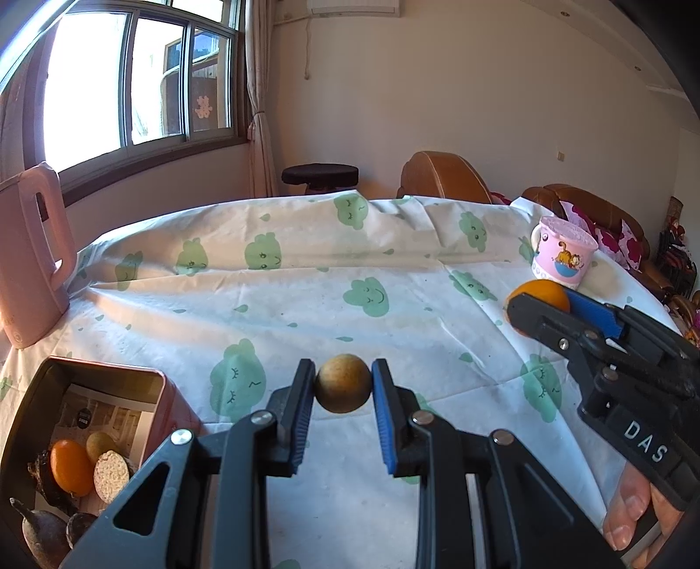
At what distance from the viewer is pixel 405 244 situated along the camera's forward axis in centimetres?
31.9

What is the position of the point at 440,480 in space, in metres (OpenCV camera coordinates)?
(0.024, 0.045, 0.052)

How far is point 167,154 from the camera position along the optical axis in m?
1.083

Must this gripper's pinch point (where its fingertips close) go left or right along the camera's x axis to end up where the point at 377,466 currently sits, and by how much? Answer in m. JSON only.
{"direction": "right", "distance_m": 0.020}

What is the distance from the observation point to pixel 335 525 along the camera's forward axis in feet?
0.331

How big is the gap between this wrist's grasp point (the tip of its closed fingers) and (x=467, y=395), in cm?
10.4

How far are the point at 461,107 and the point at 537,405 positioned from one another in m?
2.500

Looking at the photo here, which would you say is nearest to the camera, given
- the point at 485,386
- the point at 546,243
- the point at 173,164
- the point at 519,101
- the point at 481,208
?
the point at 485,386

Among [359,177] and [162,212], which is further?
[359,177]

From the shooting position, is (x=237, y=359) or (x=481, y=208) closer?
(x=237, y=359)

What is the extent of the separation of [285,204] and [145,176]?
4.057ft

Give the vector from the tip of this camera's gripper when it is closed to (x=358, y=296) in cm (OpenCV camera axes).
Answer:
(1.7, -3.8, 13.7)

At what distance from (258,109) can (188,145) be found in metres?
0.795

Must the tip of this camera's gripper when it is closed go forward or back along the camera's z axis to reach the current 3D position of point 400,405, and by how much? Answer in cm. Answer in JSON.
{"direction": "back", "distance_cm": 4.6}

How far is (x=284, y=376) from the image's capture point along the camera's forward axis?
7.15 inches

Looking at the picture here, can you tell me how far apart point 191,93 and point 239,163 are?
74.5cm

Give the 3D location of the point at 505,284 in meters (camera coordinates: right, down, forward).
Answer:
(0.206, -0.019, 0.293)

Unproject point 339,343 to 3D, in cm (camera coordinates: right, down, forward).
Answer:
(-0.2, 3.5, 21.1)

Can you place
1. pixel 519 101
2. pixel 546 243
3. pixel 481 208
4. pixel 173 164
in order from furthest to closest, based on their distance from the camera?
pixel 519 101
pixel 173 164
pixel 481 208
pixel 546 243

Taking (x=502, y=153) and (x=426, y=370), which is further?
(x=502, y=153)

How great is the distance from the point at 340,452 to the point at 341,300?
0.489 feet

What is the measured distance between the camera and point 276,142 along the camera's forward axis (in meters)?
2.066

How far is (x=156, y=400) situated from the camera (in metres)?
0.142

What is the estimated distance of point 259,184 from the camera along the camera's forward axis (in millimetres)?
2053

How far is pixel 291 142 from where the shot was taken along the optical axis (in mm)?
2122

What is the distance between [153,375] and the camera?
0.401 feet

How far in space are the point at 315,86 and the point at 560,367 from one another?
254.9cm
